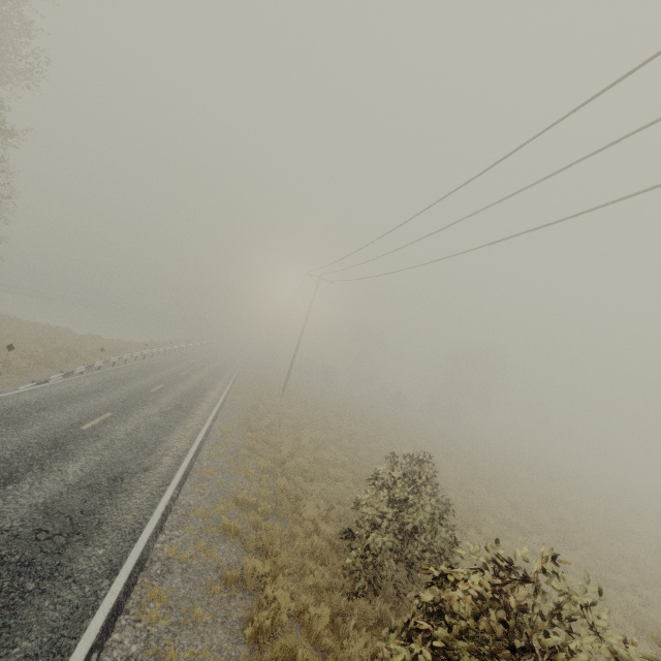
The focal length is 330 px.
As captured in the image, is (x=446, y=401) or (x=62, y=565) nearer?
(x=62, y=565)

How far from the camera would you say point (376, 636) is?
6.91m

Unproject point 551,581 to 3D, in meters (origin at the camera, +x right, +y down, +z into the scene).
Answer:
(2.95, 3.37, 4.43)

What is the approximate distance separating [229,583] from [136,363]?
75.6ft

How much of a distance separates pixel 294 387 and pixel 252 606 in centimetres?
3128

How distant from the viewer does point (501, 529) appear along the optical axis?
45.9 feet

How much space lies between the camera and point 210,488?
1051 cm

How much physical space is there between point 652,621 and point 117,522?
587 inches

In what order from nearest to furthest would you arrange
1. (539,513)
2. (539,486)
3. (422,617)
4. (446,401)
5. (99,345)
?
(422,617) < (539,513) < (539,486) < (99,345) < (446,401)

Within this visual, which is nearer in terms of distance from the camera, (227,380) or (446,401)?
(227,380)

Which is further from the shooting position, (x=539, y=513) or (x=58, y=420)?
(x=539, y=513)

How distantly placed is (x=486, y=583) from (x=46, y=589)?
22.2 ft

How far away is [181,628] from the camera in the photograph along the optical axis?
18.4 feet

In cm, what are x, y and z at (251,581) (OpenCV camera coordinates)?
(-164, 523, 687)

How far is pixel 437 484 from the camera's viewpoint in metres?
10.4

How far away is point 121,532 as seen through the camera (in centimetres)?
714

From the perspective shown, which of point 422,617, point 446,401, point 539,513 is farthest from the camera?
point 446,401

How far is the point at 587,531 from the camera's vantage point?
55.5 feet

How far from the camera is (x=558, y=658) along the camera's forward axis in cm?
351
